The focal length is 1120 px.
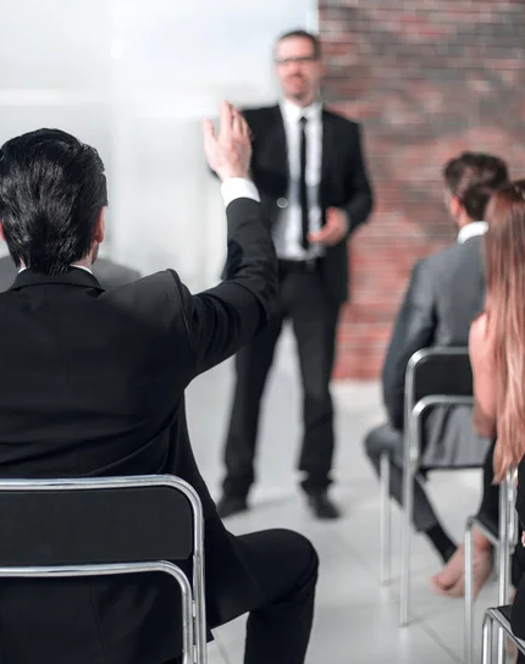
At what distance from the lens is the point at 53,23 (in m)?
4.82

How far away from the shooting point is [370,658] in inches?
98.4

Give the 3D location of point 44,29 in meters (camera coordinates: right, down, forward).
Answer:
(-0.92, -1.28, 4.72)

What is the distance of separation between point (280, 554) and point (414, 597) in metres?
1.22

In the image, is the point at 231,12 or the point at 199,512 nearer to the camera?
the point at 199,512

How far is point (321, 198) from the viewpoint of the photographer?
3671 millimetres

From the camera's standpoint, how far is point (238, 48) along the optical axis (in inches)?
227

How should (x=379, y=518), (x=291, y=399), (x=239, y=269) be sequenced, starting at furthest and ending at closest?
(x=291, y=399), (x=379, y=518), (x=239, y=269)

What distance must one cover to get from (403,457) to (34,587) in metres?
1.54

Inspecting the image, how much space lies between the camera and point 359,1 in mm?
5797

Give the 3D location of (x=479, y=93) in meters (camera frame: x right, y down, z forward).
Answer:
(1.15, -1.27, 5.95)

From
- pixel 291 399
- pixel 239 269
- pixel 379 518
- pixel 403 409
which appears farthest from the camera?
pixel 291 399

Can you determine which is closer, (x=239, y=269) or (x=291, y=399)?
(x=239, y=269)

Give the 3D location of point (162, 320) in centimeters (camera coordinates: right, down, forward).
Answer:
(-13, -2, 149)

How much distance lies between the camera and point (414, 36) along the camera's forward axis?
583cm

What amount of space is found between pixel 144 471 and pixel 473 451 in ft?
4.58

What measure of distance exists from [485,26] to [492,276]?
13.5 feet

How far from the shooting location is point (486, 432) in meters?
2.43

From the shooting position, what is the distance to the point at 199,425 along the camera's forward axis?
193 inches

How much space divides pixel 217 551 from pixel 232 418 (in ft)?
6.46

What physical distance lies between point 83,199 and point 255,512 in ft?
7.48

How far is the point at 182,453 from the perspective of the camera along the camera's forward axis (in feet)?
5.34

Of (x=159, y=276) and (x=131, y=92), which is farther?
(x=131, y=92)
